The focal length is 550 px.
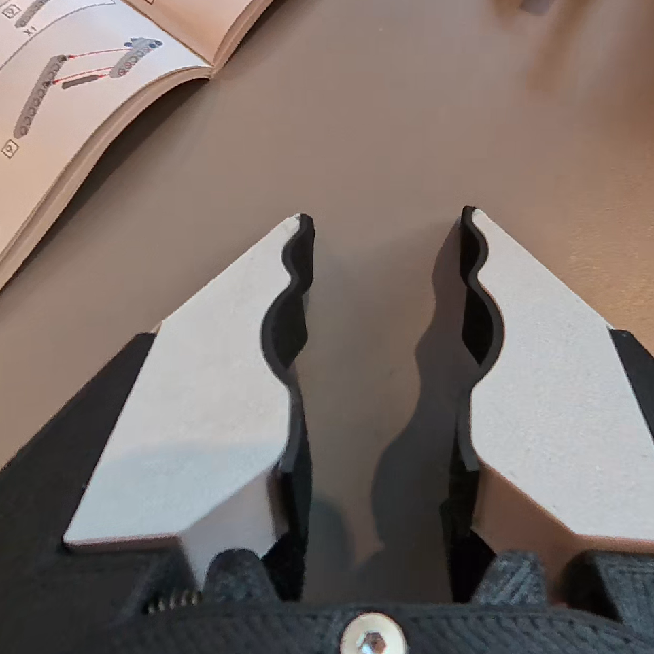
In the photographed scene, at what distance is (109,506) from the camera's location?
0.073m

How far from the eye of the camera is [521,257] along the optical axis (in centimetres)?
10.7

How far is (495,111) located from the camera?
15.2cm

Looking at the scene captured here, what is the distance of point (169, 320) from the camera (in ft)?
0.331

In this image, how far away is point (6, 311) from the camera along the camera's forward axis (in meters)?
0.174

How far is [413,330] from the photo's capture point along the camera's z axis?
147 mm

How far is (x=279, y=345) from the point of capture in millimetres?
103

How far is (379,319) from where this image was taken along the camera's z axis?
14.9 cm

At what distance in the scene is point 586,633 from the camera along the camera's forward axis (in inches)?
2.05
